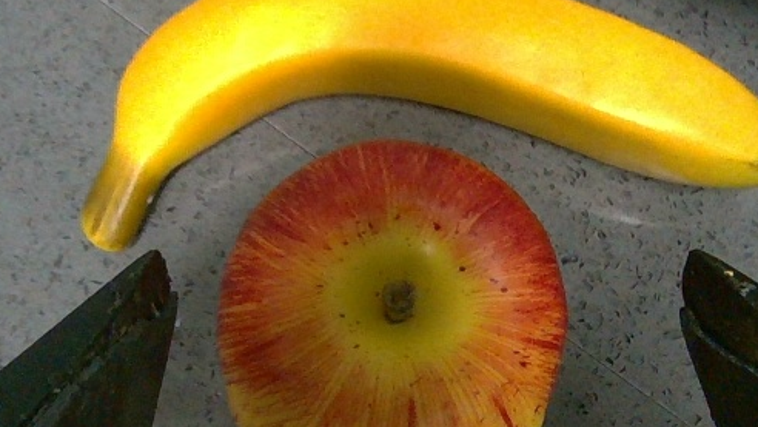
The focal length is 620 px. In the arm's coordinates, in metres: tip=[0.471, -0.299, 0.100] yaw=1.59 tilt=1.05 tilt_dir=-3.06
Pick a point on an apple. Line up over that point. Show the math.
Apple: pixel (393, 315)
Going straight down, the gripper lands at: (413, 275)
Error right in the picture ≈ -0.004 m
Error up in the picture ≈ -0.007 m
Picture right, in the arm's axes = (cos(yaw), sin(yaw)) = (cos(1.59), sin(1.59)) = (-0.019, 1.000)
Picture up, in the arm's axes = (-sin(yaw), cos(yaw)) = (-1.000, -0.019)
Move = error right · picture right + error up · picture up = -0.004 · (-0.019, 1.000) + (-0.007) · (-1.000, -0.019) = (0.007, -0.004) m
New position = tip + move = (0.471, -0.299) + (0.007, -0.004) = (0.478, -0.303) m
Length of the move = √(0.007² + (-0.004)²) = 0.008 m
Lined up to begin with (within 0.02 m)? 0.008 < 0.02, so yes
